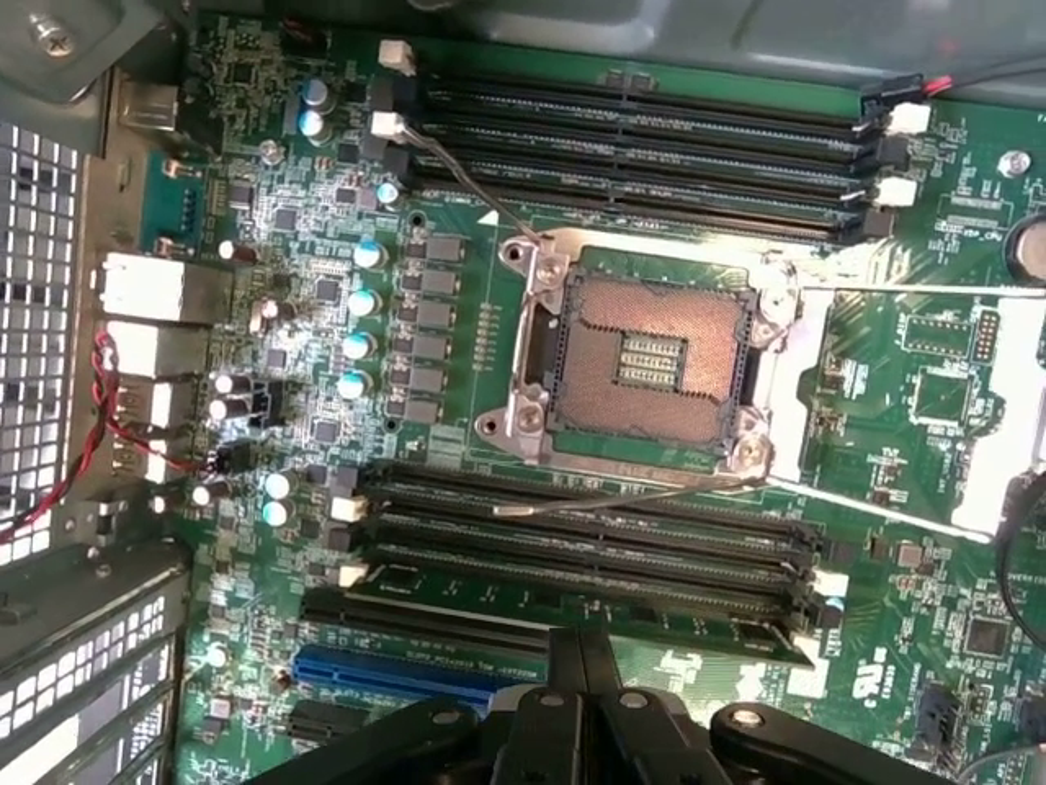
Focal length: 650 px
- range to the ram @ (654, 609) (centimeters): 20.6
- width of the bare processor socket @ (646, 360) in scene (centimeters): 5.7
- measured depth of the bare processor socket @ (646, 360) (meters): 0.205
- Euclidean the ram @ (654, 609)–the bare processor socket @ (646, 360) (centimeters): 8.0
